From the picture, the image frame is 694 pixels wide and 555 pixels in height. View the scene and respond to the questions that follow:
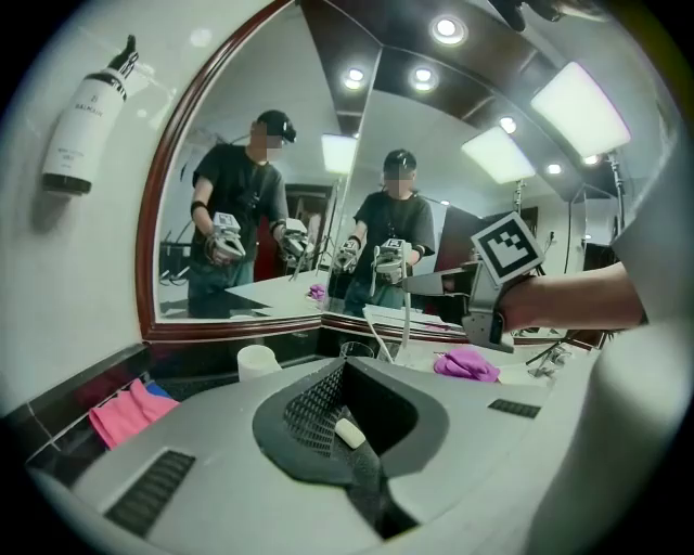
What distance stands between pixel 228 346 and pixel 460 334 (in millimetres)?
628

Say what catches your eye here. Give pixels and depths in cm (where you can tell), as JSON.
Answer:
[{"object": "cup", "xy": [355, 348], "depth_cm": 37.3}, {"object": "toothbrush", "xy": [405, 324]}]

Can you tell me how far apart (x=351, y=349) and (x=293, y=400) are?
0.34 metres

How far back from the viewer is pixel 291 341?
14.65 inches

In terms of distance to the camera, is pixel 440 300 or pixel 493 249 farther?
pixel 440 300

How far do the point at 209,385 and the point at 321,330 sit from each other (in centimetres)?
29.0

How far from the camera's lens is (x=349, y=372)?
0.10m

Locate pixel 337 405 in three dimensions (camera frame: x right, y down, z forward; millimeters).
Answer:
(-4, 85, 88)

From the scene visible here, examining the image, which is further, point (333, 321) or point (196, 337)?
point (333, 321)

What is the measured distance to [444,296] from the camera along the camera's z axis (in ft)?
0.71

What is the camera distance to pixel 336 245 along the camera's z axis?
0.41 metres

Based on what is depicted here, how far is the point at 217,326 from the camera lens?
0.829 feet

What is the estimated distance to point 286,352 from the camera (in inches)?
14.57

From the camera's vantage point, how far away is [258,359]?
239 millimetres

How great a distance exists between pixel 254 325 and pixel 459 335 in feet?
1.88

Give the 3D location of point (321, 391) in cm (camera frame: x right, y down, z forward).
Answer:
(-1.1, 6.2, 7.4)

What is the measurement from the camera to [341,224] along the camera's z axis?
40.2 cm
